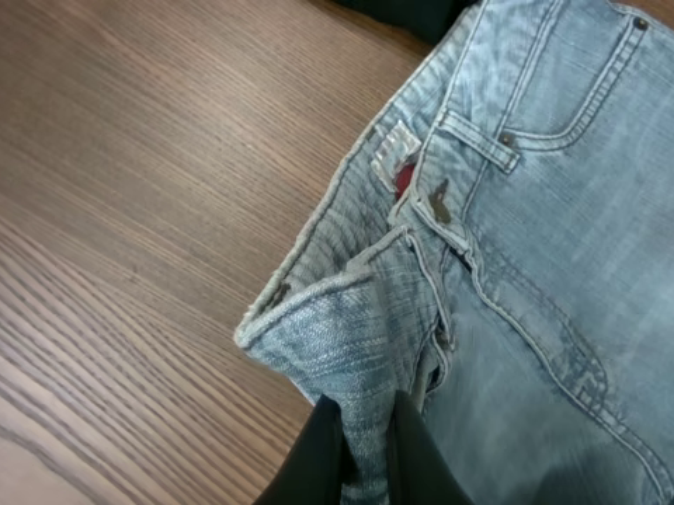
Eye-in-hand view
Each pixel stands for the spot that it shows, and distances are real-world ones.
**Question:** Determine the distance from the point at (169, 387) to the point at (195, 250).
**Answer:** Approx. 0.087 meters

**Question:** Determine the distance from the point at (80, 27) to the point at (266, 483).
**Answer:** Approx. 0.306 meters

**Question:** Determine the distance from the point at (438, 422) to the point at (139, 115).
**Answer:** Approx. 0.268 meters

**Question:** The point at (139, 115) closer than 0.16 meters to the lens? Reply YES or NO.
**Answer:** NO

